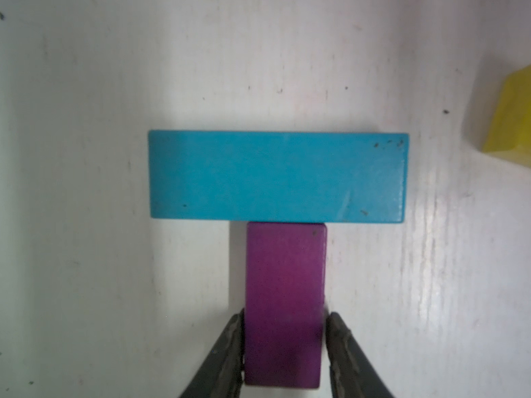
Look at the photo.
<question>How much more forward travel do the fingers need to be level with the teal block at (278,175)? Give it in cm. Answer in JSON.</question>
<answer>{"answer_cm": 1.0}</answer>
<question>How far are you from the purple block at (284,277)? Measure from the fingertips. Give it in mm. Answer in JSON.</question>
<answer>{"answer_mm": 25}</answer>
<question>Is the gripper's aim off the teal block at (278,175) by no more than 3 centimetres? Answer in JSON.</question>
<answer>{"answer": false}</answer>
